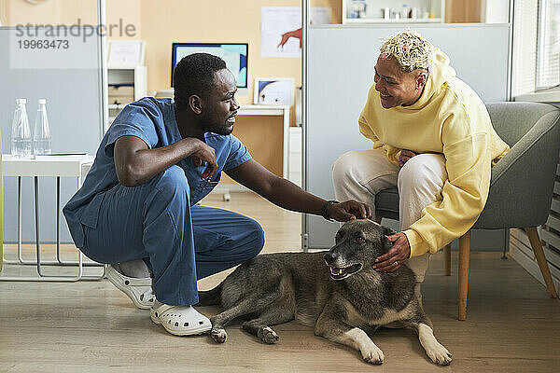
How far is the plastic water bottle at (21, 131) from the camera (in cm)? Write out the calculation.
Opposite edges: (21, 98), (21, 157)
Real span ≈ 26.0 cm
Apparent span = 157 − 98 = 59 px
Focal length ≈ 670 px
Distance from the camera = focal length × real span ÷ apparent span = 670 × 26.0 ÷ 59 = 295.3 cm
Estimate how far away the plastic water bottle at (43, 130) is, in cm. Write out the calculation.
Opposite edges: (40, 98), (42, 155)
Real span ≈ 25.2 cm
Apparent span = √((42 − 40)² + (155 − 98)²) = 57 px
Distance from the camera = focal length × real span ÷ apparent span = 670 × 25.2 ÷ 57 = 296.2 cm
